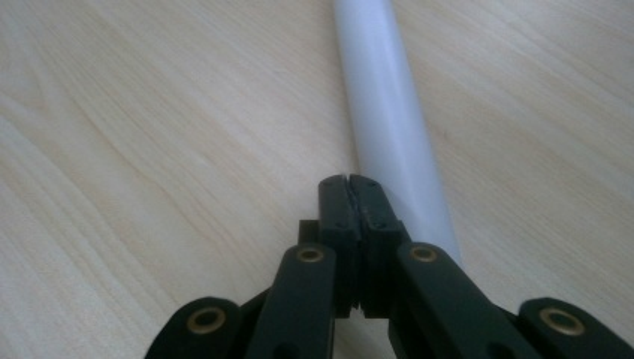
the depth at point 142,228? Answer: 0.123 m.
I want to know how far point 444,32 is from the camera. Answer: 0.148 m.
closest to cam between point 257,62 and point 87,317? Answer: Point 87,317.
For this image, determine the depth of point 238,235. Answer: 0.121 m.
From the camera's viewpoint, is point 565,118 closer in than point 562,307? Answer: Nope.
